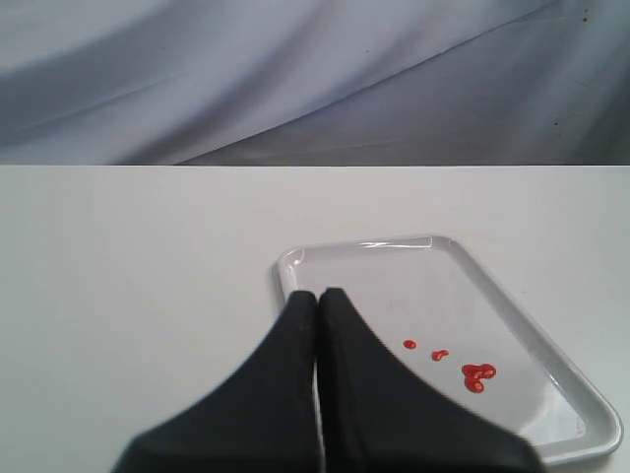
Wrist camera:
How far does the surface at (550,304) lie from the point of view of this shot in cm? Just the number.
42.7
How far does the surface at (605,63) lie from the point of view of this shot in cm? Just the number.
117.6
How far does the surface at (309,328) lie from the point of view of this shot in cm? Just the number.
9.5
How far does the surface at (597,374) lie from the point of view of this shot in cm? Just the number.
35.6
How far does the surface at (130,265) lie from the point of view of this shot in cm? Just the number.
46.1
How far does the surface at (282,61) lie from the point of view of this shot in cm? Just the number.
104.0
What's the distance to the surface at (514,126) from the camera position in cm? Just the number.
122.0
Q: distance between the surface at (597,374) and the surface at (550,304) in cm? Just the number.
8.1
